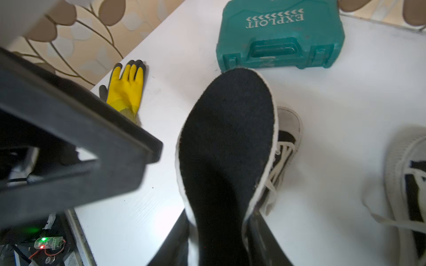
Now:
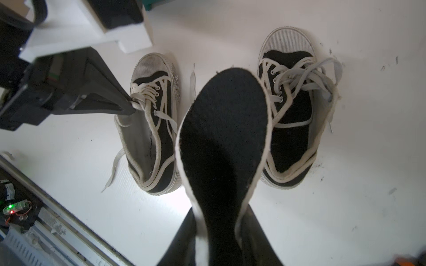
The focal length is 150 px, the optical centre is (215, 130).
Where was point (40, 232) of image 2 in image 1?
out of view
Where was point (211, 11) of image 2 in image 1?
[320, 87]
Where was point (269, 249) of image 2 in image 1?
on the gripper
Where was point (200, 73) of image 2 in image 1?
[304, 151]
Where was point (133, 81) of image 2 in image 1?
hidden
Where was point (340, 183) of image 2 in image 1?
out of view
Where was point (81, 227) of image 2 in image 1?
out of view
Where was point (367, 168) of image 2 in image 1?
out of view
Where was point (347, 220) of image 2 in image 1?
out of view
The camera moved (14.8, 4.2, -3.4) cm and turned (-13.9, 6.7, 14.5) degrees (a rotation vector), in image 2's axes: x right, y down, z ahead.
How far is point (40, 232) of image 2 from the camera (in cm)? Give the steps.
Match in image 1: out of view, so can't triangulate
Depth ≈ 32.9 cm
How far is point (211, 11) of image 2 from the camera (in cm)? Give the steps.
Match in image 1: (320, 87)
Lens distortion: small, but non-square pixels can throw off triangulation
Depth ≈ 31.9 cm
